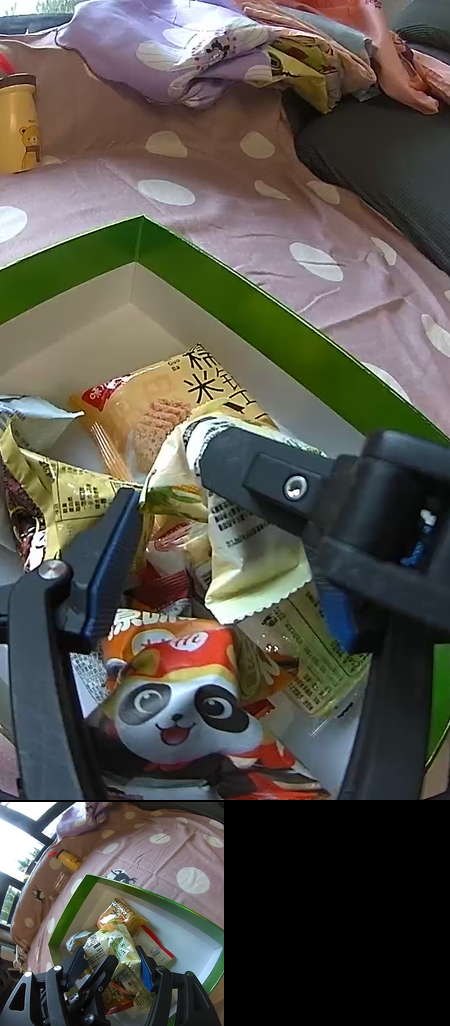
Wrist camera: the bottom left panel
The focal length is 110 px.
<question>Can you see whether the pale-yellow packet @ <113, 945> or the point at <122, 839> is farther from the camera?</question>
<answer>Between the point at <122, 839> and the pale-yellow packet @ <113, 945>, the one that lies farther from the camera is the point at <122, 839>.</answer>
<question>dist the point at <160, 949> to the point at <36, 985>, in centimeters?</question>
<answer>From the point at <160, 949> to the point at <36, 985> it is 15 cm.</answer>
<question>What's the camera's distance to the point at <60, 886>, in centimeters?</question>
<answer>The point at <60, 886> lies at roughly 48 cm from the camera.</answer>
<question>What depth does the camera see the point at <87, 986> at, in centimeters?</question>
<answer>The estimated depth of the point at <87, 986> from the camera is 8 cm.</answer>
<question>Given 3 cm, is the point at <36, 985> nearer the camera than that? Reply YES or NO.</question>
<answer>NO</answer>
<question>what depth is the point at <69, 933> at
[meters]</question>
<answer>Relative to the camera, the point at <69, 933> sits at a depth of 0.25 m.</answer>
